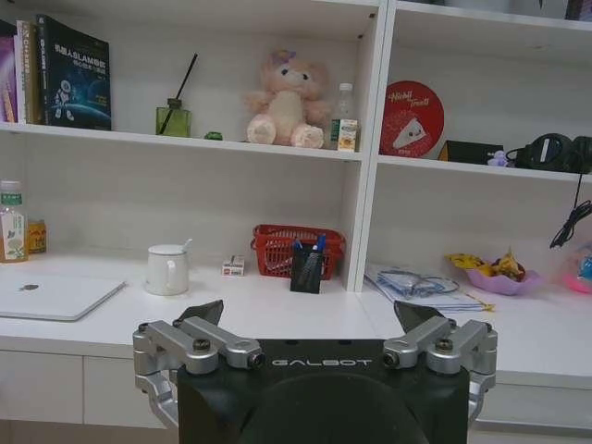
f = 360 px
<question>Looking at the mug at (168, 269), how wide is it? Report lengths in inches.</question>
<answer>~3.5in</answer>
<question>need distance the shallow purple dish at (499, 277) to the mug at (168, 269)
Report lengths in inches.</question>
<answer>~33.4in</answer>
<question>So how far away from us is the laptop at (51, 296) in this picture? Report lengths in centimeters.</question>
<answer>~70.0cm</answer>
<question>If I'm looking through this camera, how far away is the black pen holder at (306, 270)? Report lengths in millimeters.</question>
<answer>~877mm</answer>
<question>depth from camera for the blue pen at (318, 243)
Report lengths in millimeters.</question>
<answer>~901mm</answer>
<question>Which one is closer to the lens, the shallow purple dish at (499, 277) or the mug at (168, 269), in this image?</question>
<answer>the mug</answer>
